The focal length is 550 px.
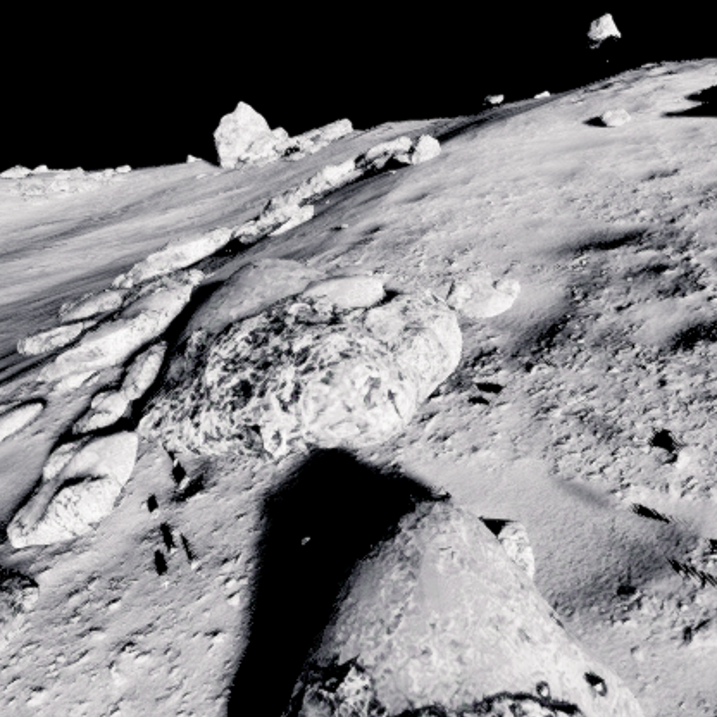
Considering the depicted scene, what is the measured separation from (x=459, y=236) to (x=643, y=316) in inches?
100

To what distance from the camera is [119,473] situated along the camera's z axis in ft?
12.9

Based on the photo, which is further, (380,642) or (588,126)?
(588,126)

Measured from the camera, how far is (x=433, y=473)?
11.6 ft

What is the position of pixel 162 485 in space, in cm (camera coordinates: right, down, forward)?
(-142, 93, 405)

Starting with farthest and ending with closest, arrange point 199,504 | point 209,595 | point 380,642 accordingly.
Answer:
point 199,504
point 209,595
point 380,642

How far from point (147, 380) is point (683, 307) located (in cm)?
461

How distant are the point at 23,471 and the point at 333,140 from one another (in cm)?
2567

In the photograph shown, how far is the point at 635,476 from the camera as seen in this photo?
3074 millimetres

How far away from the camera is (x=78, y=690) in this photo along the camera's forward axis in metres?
2.73

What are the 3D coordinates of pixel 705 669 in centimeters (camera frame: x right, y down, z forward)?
(139, 125, 211)

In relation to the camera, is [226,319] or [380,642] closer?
[380,642]

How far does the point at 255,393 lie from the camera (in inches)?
135

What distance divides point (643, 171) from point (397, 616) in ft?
24.7

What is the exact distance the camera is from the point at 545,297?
5.14m

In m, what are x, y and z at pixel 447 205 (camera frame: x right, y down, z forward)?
(1.22, -2.06, 7.54)

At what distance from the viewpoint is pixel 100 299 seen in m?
9.63

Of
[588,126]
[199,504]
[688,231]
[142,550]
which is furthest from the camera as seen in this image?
[588,126]

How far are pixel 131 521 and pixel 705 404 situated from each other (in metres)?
3.90

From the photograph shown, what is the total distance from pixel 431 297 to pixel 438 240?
2.74 meters

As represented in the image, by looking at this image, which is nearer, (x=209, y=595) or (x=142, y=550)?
(x=209, y=595)

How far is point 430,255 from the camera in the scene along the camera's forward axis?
6199 millimetres

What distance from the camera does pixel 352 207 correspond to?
353 inches
